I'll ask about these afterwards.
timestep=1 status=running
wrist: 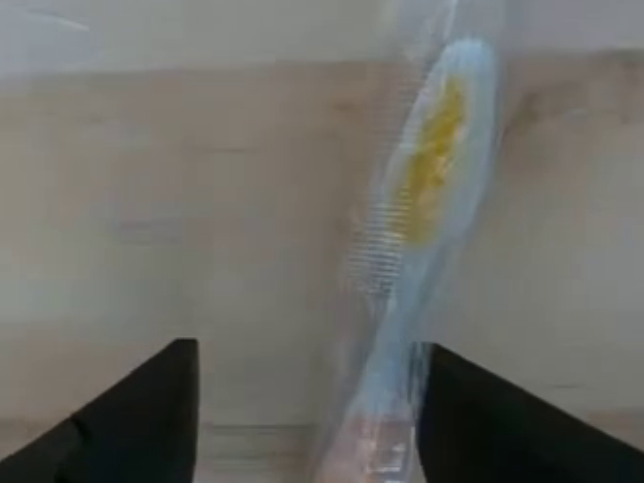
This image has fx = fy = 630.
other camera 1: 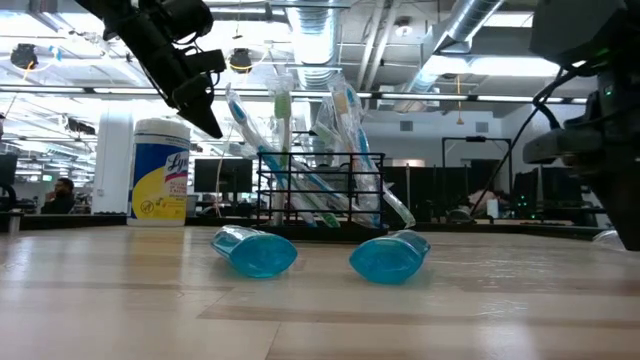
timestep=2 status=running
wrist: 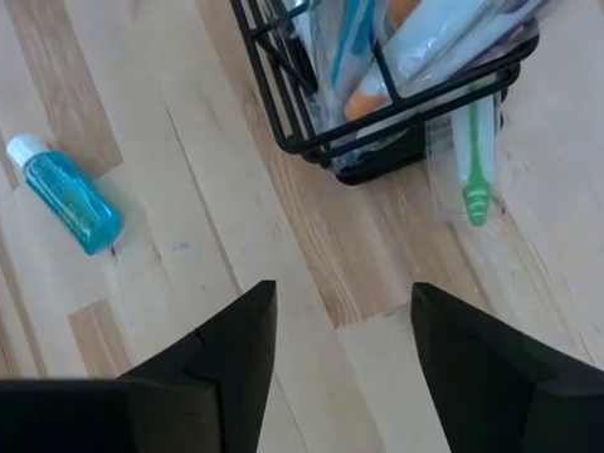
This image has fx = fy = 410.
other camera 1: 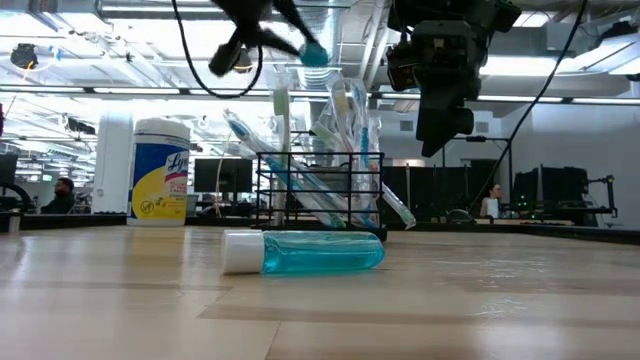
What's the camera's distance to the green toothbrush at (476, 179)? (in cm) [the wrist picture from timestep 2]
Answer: I'd estimate 15.0 centimeters.
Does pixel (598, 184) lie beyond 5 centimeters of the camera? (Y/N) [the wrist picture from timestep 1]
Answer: Y
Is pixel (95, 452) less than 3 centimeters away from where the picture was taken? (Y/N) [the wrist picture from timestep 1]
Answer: N
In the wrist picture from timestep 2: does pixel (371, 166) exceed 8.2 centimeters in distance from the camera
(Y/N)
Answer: Y
